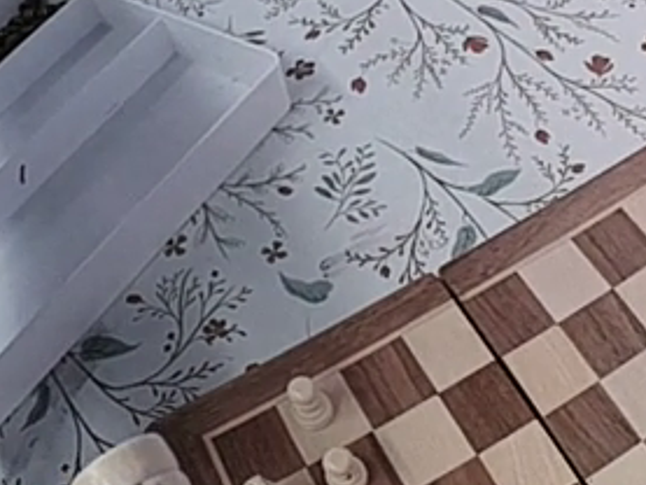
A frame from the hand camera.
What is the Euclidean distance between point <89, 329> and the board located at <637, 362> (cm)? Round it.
26 cm
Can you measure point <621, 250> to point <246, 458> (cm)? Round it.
18 cm
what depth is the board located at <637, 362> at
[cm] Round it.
30 cm
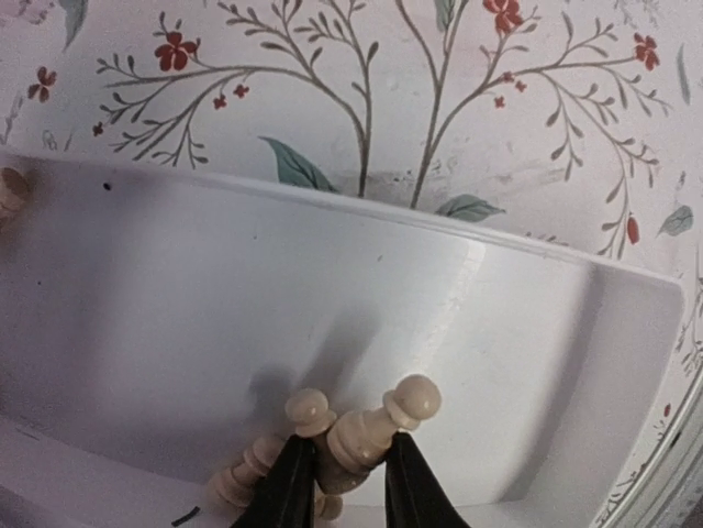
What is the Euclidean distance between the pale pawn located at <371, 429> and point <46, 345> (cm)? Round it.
11 cm
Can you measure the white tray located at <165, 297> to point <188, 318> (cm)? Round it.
1 cm
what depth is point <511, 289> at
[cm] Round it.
11 cm
